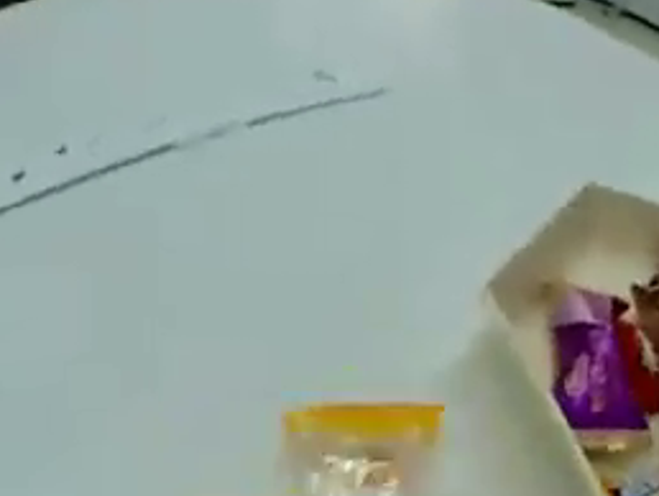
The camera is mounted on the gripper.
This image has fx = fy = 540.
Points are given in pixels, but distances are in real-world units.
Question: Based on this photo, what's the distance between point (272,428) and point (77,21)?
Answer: 0.58 metres

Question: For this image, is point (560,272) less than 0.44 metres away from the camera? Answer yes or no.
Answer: yes

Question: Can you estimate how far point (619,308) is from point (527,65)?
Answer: 0.35 metres

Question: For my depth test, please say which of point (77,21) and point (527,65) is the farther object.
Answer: point (77,21)

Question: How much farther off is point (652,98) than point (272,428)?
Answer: 0.29 metres

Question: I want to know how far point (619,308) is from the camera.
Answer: 0.20 metres

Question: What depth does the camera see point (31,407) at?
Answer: 0.18 metres

